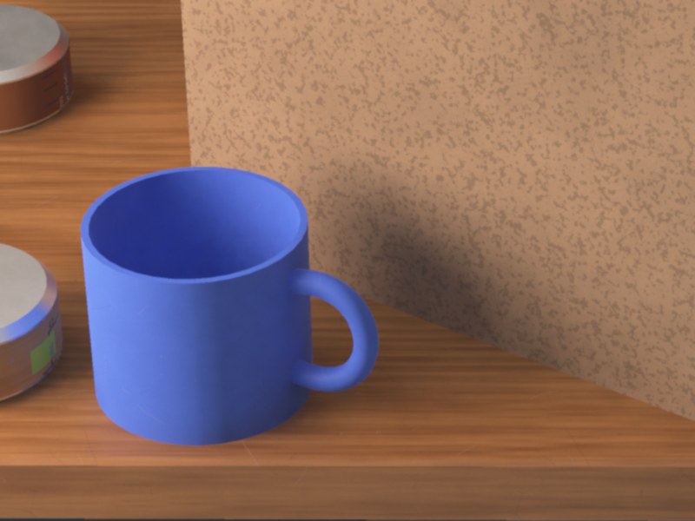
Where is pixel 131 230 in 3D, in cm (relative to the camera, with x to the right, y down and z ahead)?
(-8.9, -1.2, 100.8)

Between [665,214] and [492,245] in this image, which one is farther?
[492,245]

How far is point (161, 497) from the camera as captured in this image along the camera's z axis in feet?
3.192

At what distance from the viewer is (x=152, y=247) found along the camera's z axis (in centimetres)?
101.9

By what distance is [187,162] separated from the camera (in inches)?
45.93

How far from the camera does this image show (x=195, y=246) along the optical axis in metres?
1.025

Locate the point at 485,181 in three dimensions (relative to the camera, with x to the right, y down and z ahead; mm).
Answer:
(56, -32, 989)

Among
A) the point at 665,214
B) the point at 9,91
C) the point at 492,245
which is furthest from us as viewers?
the point at 9,91

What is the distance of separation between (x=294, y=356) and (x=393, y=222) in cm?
8.7

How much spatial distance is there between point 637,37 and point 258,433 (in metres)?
0.220

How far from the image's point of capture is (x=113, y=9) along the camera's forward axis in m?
1.310

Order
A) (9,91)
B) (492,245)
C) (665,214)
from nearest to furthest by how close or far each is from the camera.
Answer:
(665,214) → (492,245) → (9,91)

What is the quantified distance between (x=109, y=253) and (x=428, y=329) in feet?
0.465

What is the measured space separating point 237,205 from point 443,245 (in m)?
0.088

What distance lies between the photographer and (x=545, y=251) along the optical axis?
38.85 inches

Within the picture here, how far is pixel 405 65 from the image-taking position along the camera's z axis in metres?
0.987

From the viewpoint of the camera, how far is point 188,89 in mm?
1070

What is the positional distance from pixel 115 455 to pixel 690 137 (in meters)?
0.258

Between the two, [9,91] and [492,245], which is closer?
[492,245]

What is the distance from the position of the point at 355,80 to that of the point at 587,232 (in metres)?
0.118

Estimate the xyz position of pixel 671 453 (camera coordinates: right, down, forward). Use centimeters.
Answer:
(12.7, 7.6, 96.1)

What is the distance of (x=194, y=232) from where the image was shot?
102.1 centimetres
